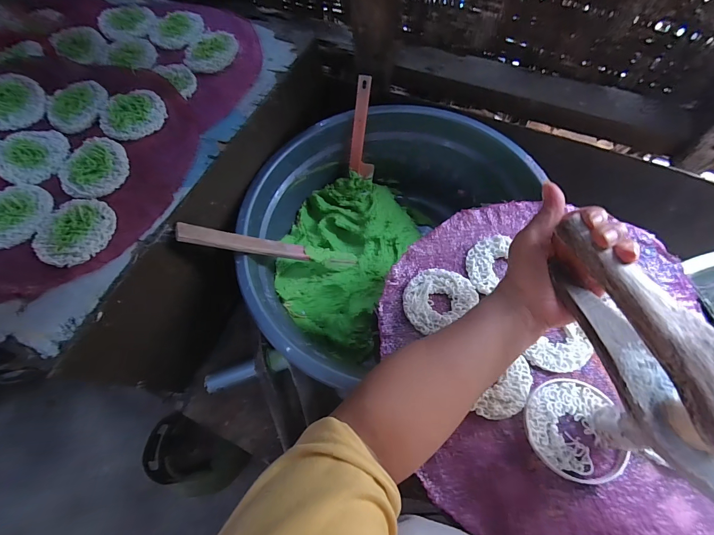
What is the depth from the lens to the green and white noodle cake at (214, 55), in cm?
46.3
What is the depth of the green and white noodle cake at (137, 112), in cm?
41.2
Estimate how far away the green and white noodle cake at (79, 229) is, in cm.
35.1
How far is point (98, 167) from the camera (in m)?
0.378
